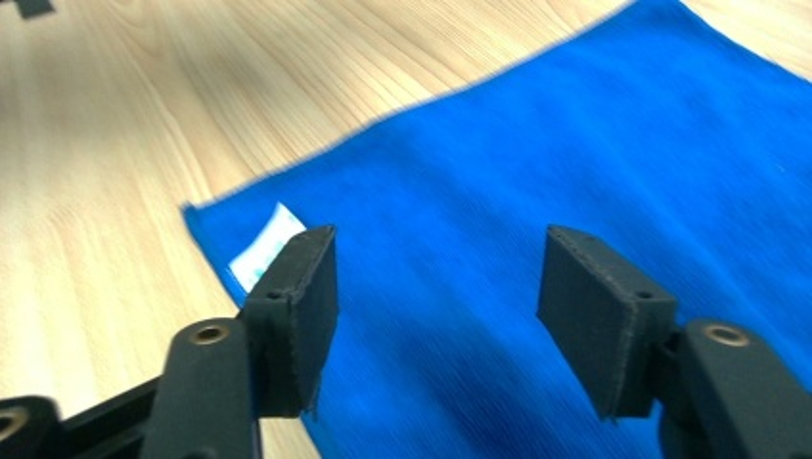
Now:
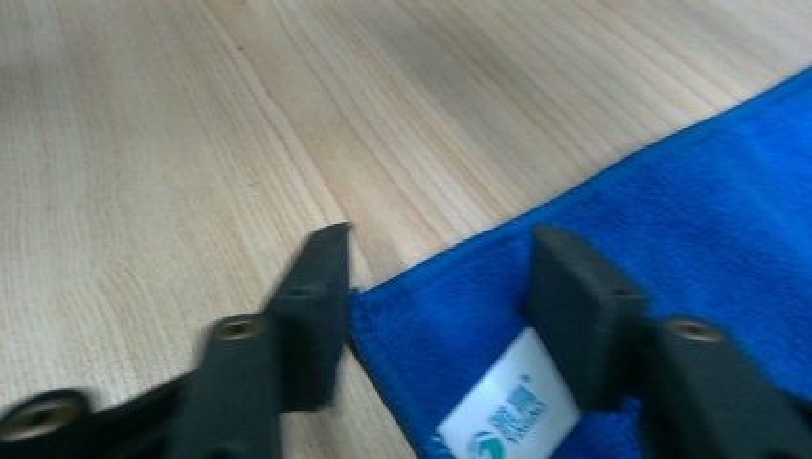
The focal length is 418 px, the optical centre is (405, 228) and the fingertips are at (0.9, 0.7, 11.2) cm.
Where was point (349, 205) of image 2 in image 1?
[208, 167]
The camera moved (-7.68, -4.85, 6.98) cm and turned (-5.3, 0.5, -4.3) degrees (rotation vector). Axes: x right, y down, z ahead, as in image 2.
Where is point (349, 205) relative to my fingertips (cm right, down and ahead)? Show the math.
Same point in image 1: (208, 167)
Lens distortion: small
Corrected for the turn = (208, 167) rotated by (5.3, -0.5, 4.3) degrees = (206, 111)
Shift in x = 206 - 349 = -143 px
Pixels from centre = 206 - 405 = -199 px
Depth = (focal length * move right - pixels from centre * move ahead) / shift = (418 * (-7.68) - (-199) * 6.98) / (-143) = (-3210.24 - (-1389.02)) / (-143) = -1821.22 / (-143) = 12.7 cm
Right of the camera = (x - centre x) * depth / focal length = (349 - 405) * 12.7 / 418 = -1.7 cm
Down from the camera = (y - centre y) * depth / focal length = (205 - 228) * 12.7 / 418 = -0.7 cm
Offset = (right, down, depth) - fingertips = (-1.7, -0.7, 12.7) - (0.9, 0.7, 11.2) = (-2.6, -1.4, 1.5) cm
If I closed now, would that point be between the fingertips? no
